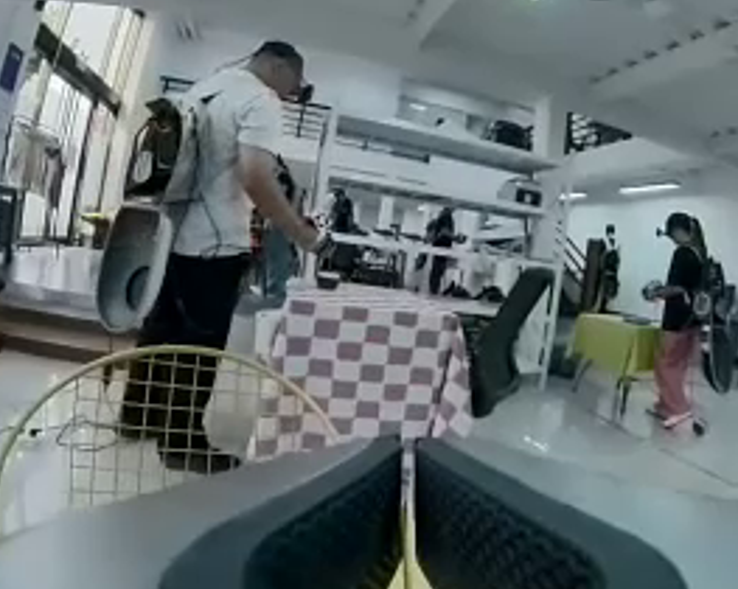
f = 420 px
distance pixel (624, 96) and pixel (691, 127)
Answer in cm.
140.8
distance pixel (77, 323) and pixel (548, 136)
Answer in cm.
435.0
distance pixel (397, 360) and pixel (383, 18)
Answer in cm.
319.1
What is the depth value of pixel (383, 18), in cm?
325.9
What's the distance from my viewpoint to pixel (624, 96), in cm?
359.9
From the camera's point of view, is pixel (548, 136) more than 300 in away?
No
